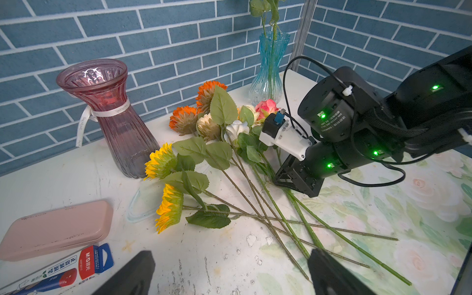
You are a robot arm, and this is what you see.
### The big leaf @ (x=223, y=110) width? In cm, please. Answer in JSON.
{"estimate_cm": 6.1}

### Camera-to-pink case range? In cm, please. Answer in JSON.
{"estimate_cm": 29.3}

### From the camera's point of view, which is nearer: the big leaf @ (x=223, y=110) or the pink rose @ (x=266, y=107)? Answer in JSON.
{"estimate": "big leaf"}

